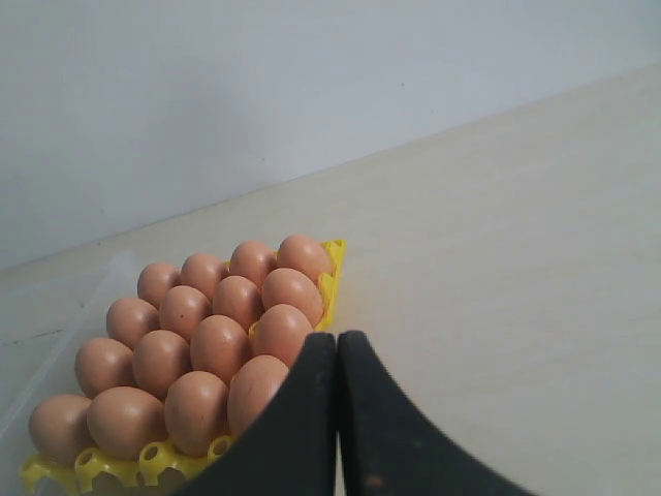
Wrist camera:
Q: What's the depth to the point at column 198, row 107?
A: 659 millimeters
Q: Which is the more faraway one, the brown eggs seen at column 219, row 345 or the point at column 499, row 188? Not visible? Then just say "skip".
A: the point at column 499, row 188
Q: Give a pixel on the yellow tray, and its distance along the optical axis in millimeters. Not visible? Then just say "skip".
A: column 333, row 274, 419 millimeters
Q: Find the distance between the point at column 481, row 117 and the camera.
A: 677 millimeters
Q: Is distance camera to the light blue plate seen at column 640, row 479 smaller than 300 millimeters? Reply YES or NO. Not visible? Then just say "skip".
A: skip
